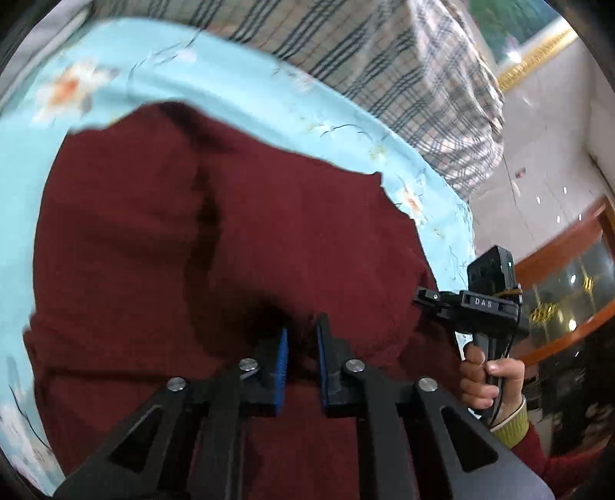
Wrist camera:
Say the depth of the light blue floral bedsheet near x=230, y=81.
a: 4.3 inches
b: 17.2 inches
c: 8.6 inches
c: 8.6 inches

Out of the spot at pixel x=151, y=301 and the spot at pixel x=369, y=168, which one is the farther away?
a: the spot at pixel x=369, y=168
b: the spot at pixel x=151, y=301
a: the spot at pixel x=369, y=168

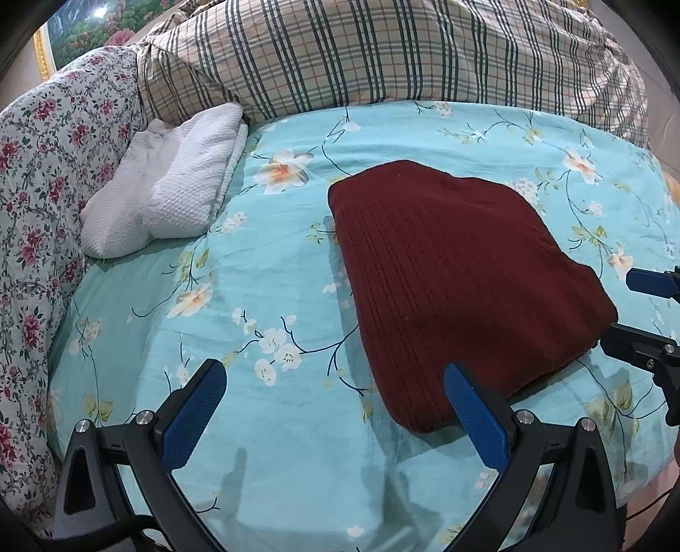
Say the depth of the turquoise floral sheet near x=276, y=276.
a: 20.1 inches
b: 10.9 inches
c: 5.9 inches
d: 3.2 inches
b: 10.9 inches

Out of the folded white towel near x=169, y=182 and the spot at pixel x=236, y=116, which one is the farther away?
a: the folded white towel near x=169, y=182
b: the spot at pixel x=236, y=116
b: the spot at pixel x=236, y=116

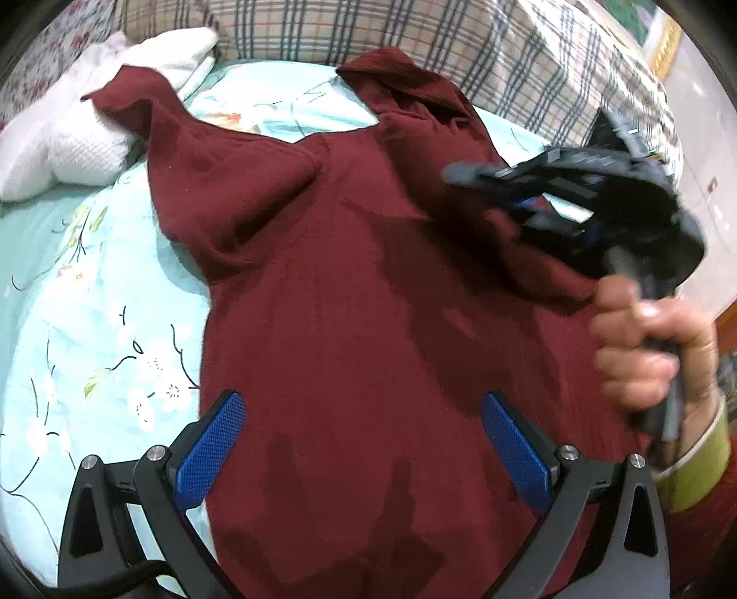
Say the depth of the dark red hooded sweater near x=350, y=294.
a: 2.1 inches
b: 4.0 inches
c: 1.1 inches
d: 7.5 inches
d: 7.5 inches

Out of the spot at pixel x=212, y=525 and the spot at pixel x=251, y=205, which one is the farther away?
a: the spot at pixel x=212, y=525
b: the spot at pixel x=251, y=205
b: the spot at pixel x=251, y=205

